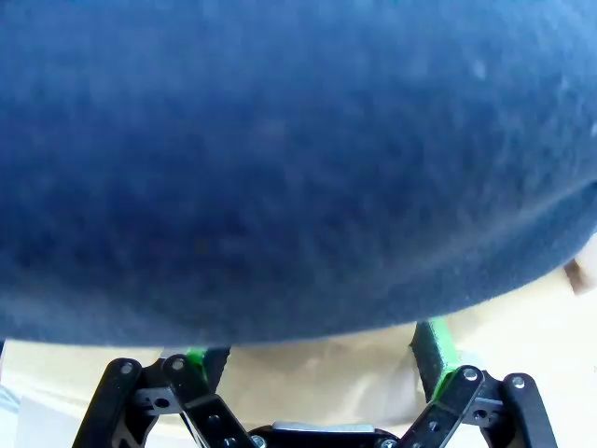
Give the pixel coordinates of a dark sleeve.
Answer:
[298, 159]

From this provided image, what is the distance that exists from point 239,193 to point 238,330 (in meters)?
0.043

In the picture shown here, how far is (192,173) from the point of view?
67 mm

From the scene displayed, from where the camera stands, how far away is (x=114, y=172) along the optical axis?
0.063m

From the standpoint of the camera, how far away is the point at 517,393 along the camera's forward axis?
0.079 m

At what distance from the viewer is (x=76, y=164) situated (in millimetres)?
61

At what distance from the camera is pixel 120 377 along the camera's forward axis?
0.087m

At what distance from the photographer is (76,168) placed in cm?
6.2

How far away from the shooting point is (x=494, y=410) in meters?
0.083

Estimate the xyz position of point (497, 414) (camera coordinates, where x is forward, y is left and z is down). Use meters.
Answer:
(0.083, -0.063, 0.059)

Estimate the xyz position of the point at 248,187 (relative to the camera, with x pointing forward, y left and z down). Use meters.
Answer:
(0.069, 0.010, -0.009)

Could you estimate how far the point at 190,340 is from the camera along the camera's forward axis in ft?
0.304
